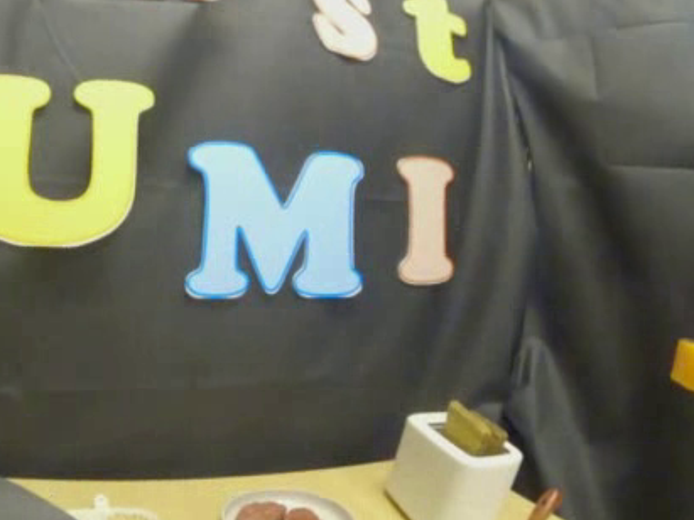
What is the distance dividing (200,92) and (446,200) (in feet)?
2.057

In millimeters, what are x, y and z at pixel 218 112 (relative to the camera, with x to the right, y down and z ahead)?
(-222, -314, 958)

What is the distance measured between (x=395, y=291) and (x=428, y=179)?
291mm

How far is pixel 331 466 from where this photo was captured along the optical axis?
3.682 ft

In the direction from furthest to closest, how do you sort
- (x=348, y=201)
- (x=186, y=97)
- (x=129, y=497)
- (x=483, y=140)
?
(x=483, y=140) → (x=348, y=201) → (x=186, y=97) → (x=129, y=497)

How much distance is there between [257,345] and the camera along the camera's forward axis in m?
0.997

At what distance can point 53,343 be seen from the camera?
2.600ft

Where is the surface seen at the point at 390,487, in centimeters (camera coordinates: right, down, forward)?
(11.9, 47.2, 95.8)

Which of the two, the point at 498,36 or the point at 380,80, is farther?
the point at 498,36

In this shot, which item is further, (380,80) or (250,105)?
(380,80)

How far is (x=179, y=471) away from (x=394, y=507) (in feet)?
1.380

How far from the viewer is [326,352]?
108.3 cm

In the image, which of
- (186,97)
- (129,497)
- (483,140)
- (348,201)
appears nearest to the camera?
(129,497)

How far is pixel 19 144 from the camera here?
2.496ft

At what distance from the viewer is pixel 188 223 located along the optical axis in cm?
92.1

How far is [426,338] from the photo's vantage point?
4.049 ft

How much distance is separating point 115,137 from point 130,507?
72.1cm

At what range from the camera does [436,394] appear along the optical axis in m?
1.274

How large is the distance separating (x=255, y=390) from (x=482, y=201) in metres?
0.760

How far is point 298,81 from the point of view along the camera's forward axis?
104.8 cm

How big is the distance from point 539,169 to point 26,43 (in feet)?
4.265

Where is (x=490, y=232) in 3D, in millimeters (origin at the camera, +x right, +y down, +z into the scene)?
(374, -80, 1349)

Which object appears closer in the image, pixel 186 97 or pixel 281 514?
pixel 281 514
